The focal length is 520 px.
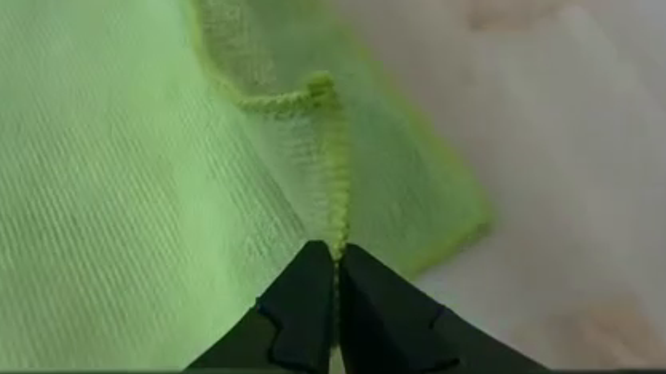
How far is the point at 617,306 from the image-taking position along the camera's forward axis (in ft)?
0.495

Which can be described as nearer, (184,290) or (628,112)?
(184,290)

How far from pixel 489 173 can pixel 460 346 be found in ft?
0.355

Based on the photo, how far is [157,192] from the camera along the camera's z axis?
0.154 m

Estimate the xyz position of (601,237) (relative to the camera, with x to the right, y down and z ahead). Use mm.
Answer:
(78, 15, 159)

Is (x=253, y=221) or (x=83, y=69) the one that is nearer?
(x=253, y=221)

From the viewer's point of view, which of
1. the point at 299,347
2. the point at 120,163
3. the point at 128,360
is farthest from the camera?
the point at 120,163

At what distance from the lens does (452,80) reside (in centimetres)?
18.0

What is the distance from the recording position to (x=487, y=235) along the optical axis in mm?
158

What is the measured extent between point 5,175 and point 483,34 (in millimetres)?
168

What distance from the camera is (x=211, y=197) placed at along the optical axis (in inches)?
5.84

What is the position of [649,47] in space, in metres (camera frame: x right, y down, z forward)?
(0.109, -0.049, 0.187)

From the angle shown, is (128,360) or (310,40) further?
(310,40)

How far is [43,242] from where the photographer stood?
0.480 ft

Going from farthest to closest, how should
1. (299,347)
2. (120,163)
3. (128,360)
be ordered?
(120,163) → (128,360) → (299,347)

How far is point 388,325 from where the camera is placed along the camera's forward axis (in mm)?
71

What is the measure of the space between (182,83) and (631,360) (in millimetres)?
151

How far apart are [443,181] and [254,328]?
10.5 centimetres

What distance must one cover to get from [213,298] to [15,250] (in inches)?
2.44

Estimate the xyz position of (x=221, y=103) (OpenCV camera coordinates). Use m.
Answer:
(-0.035, -0.026, 0.156)

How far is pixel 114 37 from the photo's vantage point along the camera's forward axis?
0.172m

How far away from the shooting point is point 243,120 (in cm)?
15.1

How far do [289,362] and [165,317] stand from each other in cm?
9.3
